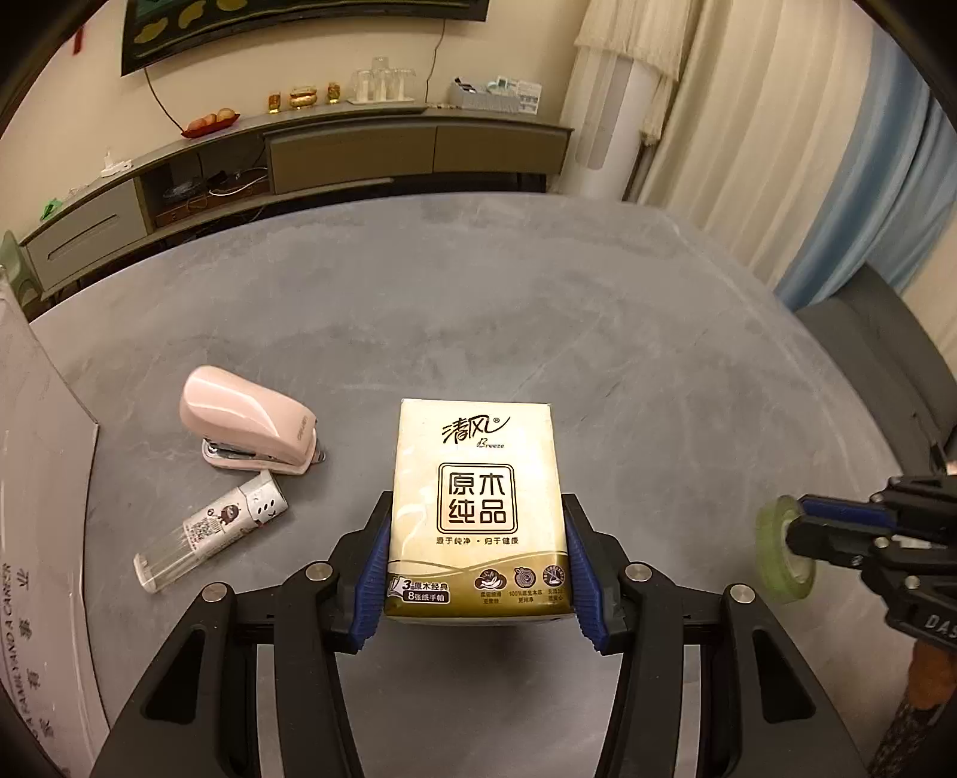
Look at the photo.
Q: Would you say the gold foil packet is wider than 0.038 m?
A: Yes
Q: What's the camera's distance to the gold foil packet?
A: 0.10 m
